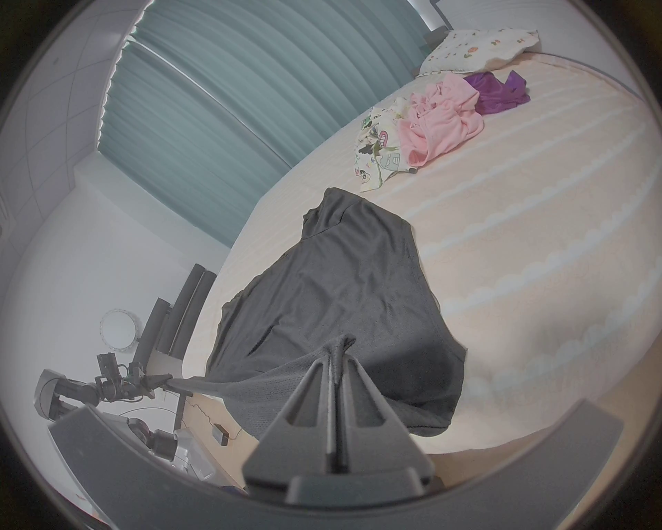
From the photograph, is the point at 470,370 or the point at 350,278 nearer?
the point at 470,370

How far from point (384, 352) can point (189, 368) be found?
78.2 centimetres

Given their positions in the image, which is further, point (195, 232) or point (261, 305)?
point (195, 232)

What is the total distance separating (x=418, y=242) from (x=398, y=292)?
0.240 ft

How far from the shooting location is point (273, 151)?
1488 millimetres

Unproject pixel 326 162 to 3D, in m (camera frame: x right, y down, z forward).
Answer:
(-0.019, -0.444, 0.708)

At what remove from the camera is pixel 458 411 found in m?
0.10

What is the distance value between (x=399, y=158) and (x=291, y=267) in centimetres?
30.9

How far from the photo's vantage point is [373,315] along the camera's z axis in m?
0.20

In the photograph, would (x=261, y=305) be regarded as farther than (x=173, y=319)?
No

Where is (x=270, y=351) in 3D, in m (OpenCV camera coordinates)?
(-0.100, 0.143, 0.270)

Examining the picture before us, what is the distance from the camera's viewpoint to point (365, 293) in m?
0.22

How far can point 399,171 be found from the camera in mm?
315

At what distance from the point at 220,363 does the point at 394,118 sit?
70.6 centimetres

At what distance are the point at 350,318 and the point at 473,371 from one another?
0.14 m

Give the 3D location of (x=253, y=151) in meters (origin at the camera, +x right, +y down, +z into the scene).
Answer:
(-0.760, -1.112, 1.486)

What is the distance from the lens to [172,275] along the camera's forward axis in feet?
5.83

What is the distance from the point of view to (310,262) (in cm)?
34.6

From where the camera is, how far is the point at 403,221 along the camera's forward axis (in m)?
0.23

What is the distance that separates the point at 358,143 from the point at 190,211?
2.50 meters

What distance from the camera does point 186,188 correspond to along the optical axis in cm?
170.6

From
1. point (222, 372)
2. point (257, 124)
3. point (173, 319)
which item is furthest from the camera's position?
point (173, 319)

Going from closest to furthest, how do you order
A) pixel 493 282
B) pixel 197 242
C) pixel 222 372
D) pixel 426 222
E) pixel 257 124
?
pixel 493 282, pixel 426 222, pixel 222 372, pixel 257 124, pixel 197 242
